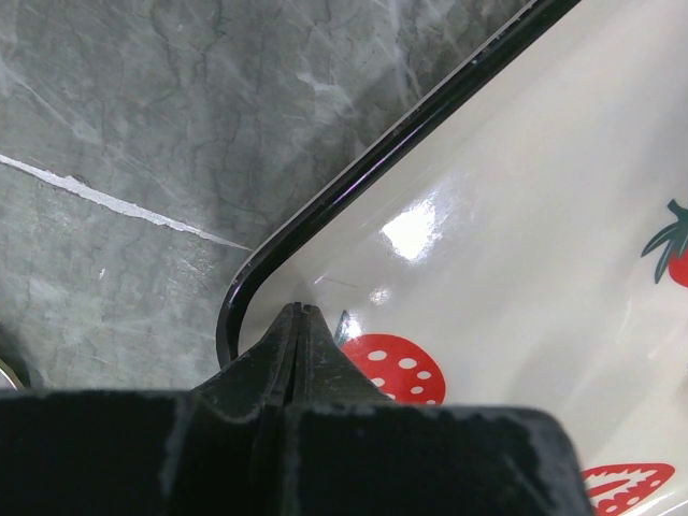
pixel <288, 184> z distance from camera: 14 centimetres.
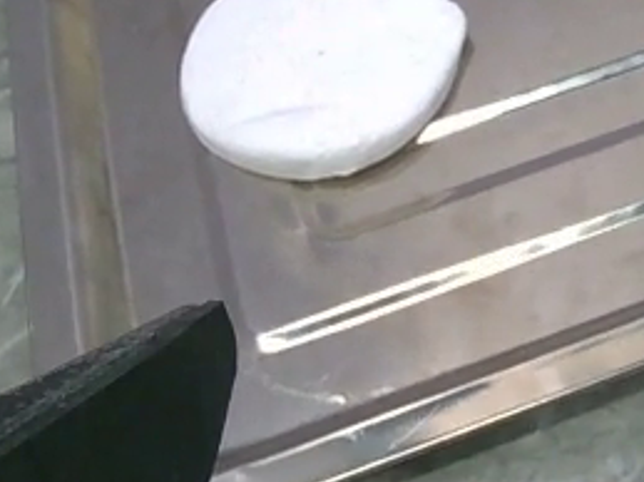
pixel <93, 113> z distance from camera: 31 centimetres.
